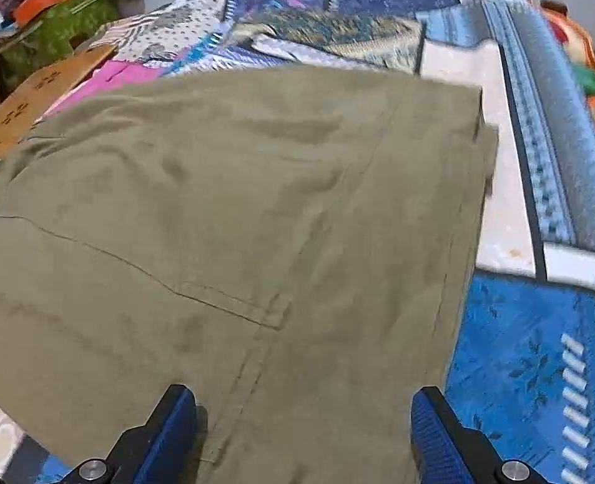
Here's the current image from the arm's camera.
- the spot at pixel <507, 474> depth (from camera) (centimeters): 6.2
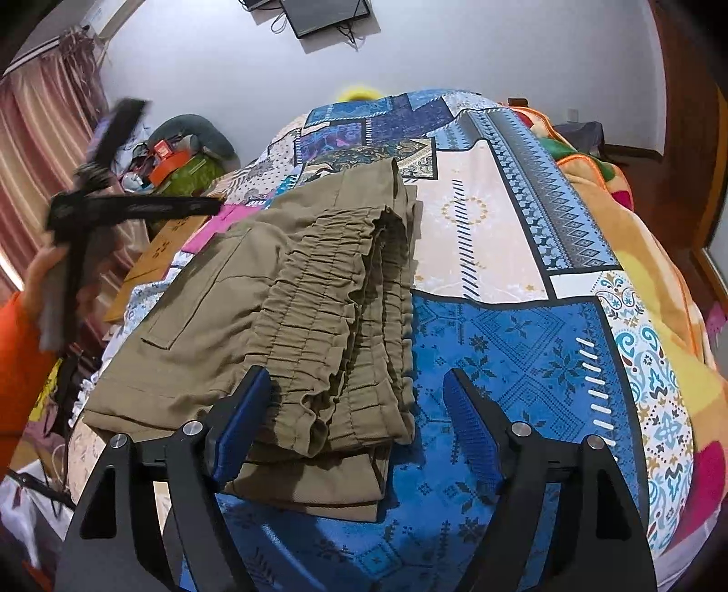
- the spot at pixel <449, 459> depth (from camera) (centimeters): 11.6
